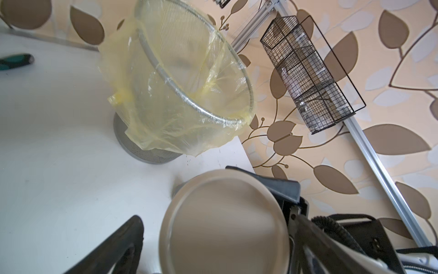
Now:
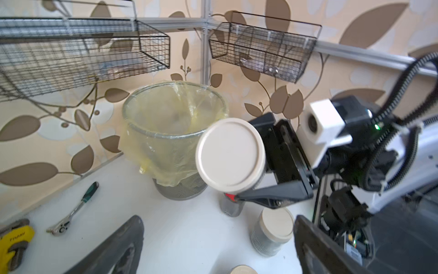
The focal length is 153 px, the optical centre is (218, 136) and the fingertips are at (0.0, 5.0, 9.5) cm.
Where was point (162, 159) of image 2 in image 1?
[154, 112]
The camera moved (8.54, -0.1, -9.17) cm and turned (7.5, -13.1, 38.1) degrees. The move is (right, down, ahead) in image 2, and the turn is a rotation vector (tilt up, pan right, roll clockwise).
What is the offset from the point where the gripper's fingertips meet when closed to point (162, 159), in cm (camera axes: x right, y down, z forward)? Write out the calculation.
Match in image 1: (154, 112)
Lens distortion: small
Without the rotation = (154, 112) rotated by (-7.5, 13.1, -38.1) degrees = (195, 163)
Parallax in x = 195 - 162 = 33 px
Pixels from centre = 195 - 218 = -23 px
Depth = (focal length × move right - pixels from centre × move ahead) / parallax = (153 × 8.54 - (-23) × (-9.17)) / 33 = (1306.62 - 210.91) / 33 = 1095.71 / 33 = 33.2 cm
Right of the camera ≈ -12.2 cm
Down from the camera ≈ 4.5 cm
Offset = (right, down, depth) - fingertips = (-12.2, 4.5, 33.2) - (0.0, 5.0, 9.5) = (-12.2, -0.5, 23.7) cm
Would the fingertips close on that exact spot? no
